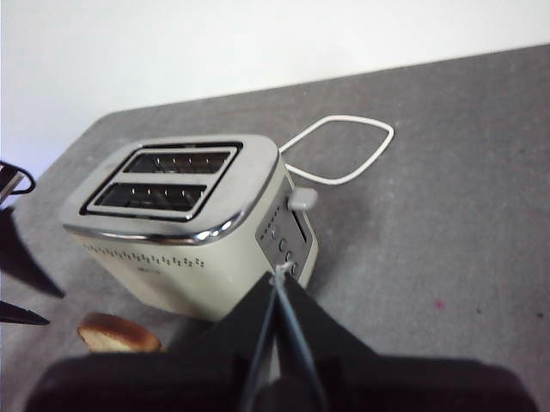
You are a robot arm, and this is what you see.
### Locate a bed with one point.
not visible

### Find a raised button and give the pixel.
[283, 245]

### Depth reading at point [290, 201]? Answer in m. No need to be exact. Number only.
0.39

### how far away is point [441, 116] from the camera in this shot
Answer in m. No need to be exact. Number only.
0.62

